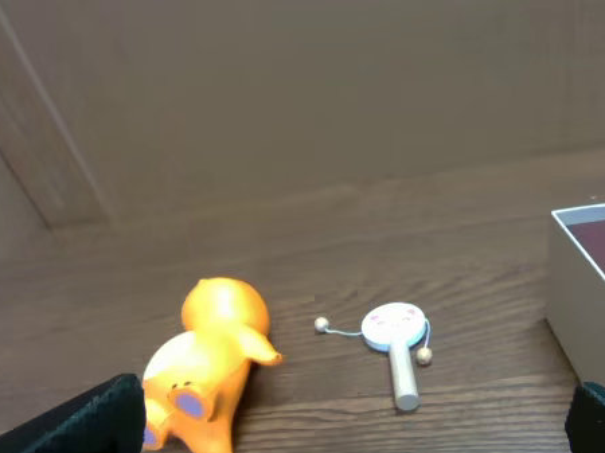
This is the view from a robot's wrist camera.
<question>Would the gripper have to move left or right to meet the orange toy?
(A) left (B) right</question>
<answer>A</answer>
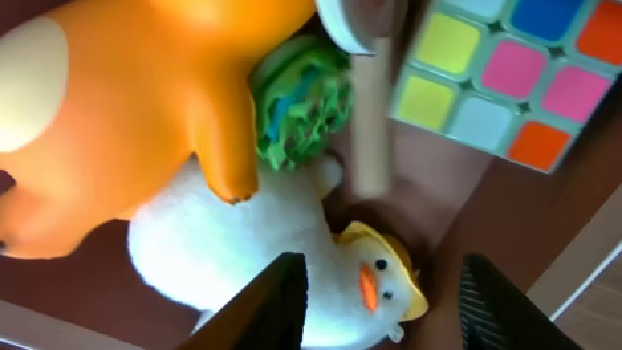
<question>Would the gripper have to move left or right to meet the duck near (206, 243)?
(A) left (B) right</question>
<answer>A</answer>
